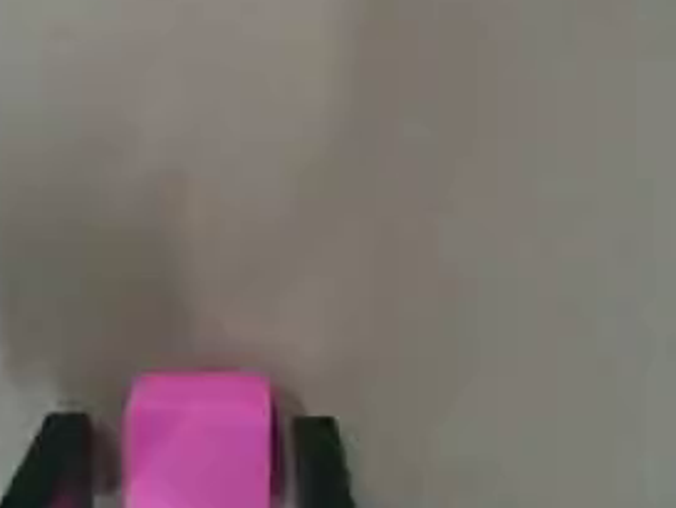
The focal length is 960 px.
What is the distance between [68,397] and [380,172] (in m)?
0.064

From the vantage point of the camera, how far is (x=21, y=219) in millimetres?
151

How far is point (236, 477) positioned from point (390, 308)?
0.036 metres

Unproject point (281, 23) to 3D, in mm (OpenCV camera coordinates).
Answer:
(-9, -35, 145)

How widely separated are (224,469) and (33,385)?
0.035 m

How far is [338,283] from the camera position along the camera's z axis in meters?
0.158

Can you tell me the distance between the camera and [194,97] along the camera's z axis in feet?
0.483

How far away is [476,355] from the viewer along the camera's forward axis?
163mm

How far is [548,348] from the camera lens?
0.164 metres

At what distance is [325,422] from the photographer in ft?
0.478

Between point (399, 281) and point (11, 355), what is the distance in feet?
0.214

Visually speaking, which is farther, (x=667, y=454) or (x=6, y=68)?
(x=667, y=454)

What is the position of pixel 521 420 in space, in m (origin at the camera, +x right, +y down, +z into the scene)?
(0.030, 0.027, 0.167)

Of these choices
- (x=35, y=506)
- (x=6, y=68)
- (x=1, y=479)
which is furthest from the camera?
(x=1, y=479)

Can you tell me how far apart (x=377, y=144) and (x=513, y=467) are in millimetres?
60

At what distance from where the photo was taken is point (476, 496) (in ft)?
0.560

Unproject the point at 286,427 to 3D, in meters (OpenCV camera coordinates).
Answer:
(-0.009, 0.029, 0.164)

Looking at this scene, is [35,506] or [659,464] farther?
[659,464]

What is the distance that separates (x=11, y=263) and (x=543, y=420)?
0.300ft

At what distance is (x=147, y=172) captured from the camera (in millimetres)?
150

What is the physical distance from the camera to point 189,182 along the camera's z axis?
15.1 centimetres

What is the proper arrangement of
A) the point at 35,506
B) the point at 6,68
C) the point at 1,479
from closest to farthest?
the point at 35,506 → the point at 6,68 → the point at 1,479
